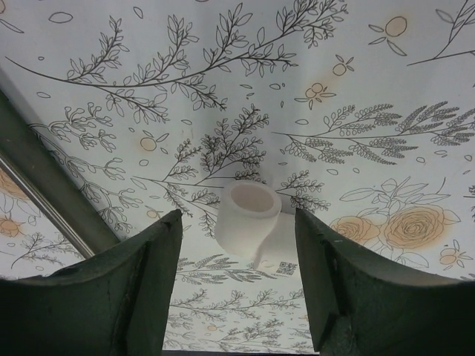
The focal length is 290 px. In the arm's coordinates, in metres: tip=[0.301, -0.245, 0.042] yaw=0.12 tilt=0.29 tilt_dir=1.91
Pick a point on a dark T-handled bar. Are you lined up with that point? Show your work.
Dark T-handled bar: at (25, 159)
Where the gripper would land: (238, 210)
Error right in the picture: about -0.115 m
Error up in the picture: about 0.023 m
Picture right, in the arm's axes = (cos(yaw), sin(yaw)) = (cos(0.12), sin(0.12)) = (0.993, 0.120)
Picture up, in the arm's axes = (-sin(yaw), cos(yaw)) = (-0.120, 0.993)
Move = error right * picture right + error up * picture up = -0.115 * (0.993, 0.120) + 0.023 * (-0.120, 0.993) = (-0.117, 0.009) m
Target = tip + move = (0.301, -0.245) + (-0.117, 0.009) = (0.184, -0.236) m
Distance to move = sqrt((-0.117)^2 + 0.009^2) = 0.117 m
Lined up (within 0.02 m)? 0.117 >= 0.02, so no
